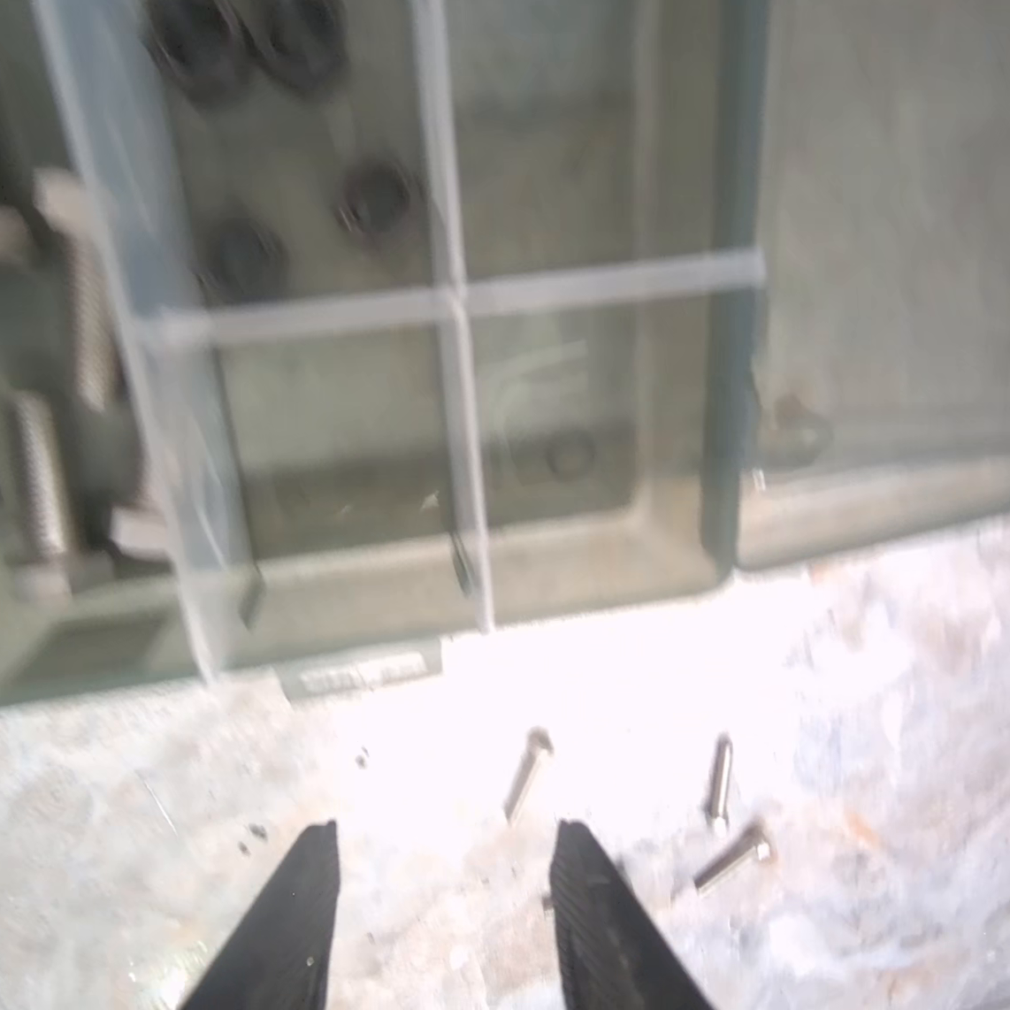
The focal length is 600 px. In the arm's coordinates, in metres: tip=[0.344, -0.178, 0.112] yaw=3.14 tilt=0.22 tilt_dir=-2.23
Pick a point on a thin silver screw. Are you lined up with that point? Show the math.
Thin silver screw: pixel (725, 746)
Where the gripper would land: (416, 653)
Offset right in the image ≈ 0.122 m
Offset up in the image ≈ -0.073 m
Image right, in the arm's axes = (cos(yaw), sin(yaw)) = (cos(3.14), sin(3.14)) = (-1.000, 0.002)
Image up, in the arm's axes = (-sin(yaw), cos(yaw)) = (-0.002, -1.000)
Move = offset right · image right + offset up · image up = 0.122 · (-1.000, 0.002) + (-0.073) · (-0.002, -1.000) = (-0.122, 0.073) m
Target = tip + move = (0.344, -0.178) + (-0.122, 0.073) = (0.222, -0.105) m
Distance to move = √((-0.122)² + 0.073²) = 0.142 m
Lined up (within 0.02 m)? 0.142 ≥ 0.02, so no
